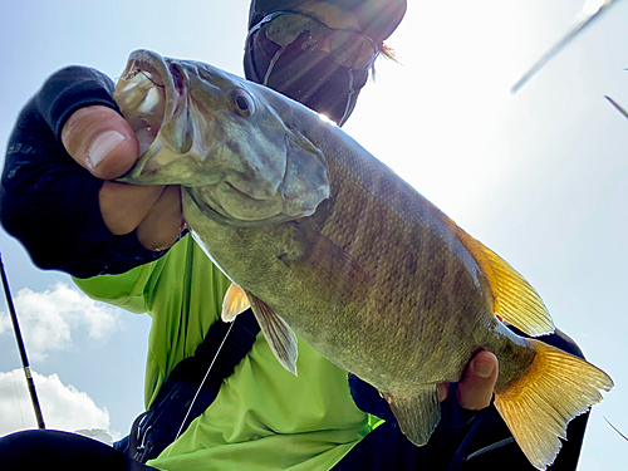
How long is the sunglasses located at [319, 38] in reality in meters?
0.135 meters
